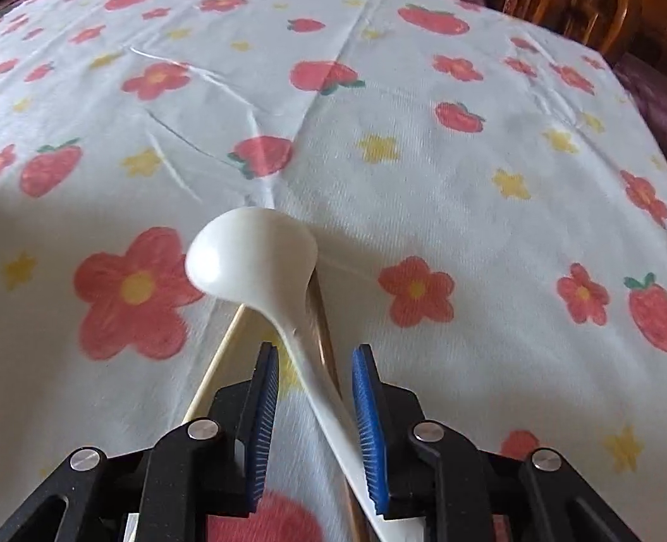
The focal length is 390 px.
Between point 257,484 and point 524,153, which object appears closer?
point 257,484

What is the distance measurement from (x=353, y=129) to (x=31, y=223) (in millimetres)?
198

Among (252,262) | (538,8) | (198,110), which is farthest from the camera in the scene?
(538,8)

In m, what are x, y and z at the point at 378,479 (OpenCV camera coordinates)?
(0.009, 0.042, 0.071)

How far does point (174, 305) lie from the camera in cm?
15.3

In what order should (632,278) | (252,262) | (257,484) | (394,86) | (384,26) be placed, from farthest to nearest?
(384,26)
(394,86)
(632,278)
(252,262)
(257,484)

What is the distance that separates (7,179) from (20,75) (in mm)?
188

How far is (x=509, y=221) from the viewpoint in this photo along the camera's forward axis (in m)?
0.193

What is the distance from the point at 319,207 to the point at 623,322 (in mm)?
174

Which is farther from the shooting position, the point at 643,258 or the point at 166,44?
the point at 166,44

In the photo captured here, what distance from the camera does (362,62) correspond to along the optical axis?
0.882 feet

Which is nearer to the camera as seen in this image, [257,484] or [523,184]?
[257,484]

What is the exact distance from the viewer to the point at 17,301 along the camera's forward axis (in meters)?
0.145

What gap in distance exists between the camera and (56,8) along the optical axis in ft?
1.235

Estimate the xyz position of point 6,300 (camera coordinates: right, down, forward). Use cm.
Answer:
(-16.3, 1.6, 14.4)

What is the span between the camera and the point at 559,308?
0.167m

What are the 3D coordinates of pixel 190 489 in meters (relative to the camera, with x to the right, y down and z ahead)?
(-0.025, 0.040, 0.059)

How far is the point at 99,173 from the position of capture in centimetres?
19.1

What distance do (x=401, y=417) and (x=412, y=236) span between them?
0.359 ft

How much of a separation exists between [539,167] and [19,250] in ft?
1.032

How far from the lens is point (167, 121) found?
217 mm

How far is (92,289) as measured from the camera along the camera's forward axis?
153 mm

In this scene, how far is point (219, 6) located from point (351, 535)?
0.450 m
